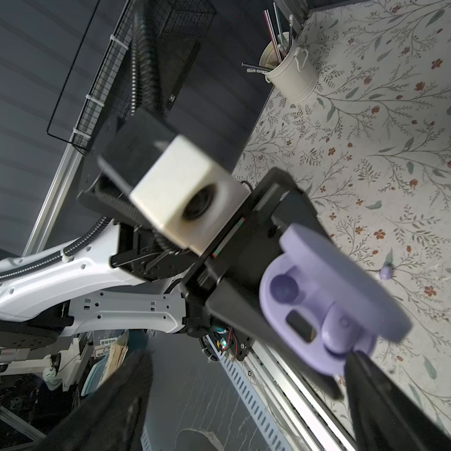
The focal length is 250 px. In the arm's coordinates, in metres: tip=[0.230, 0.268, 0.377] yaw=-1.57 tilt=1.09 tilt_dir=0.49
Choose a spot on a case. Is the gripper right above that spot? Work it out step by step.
Case: at (314, 312)
Going straight down, the gripper lands at: (299, 362)
Offset right in the image ≈ 0.010 m
Offset up in the image ≈ 0.020 m
Image right, in the arm's axes = (cos(yaw), sin(yaw)) = (cos(-1.57), sin(-1.57)) = (0.001, -1.000)
Image up, in the arm's axes = (-sin(yaw), cos(yaw)) = (1.000, 0.001)
Move = offset right * image right + offset up * image up = 0.010 * (0.001, -1.000) + 0.020 * (1.000, 0.001) = (0.020, -0.010) m
Goal = tip + move = (0.230, 0.268) + (0.020, -0.010) = (0.250, 0.258) m
Length of the move = sqrt(0.020^2 + (-0.010)^2) = 0.022 m
Lined up (within 0.02 m)? 0.022 >= 0.02, so no
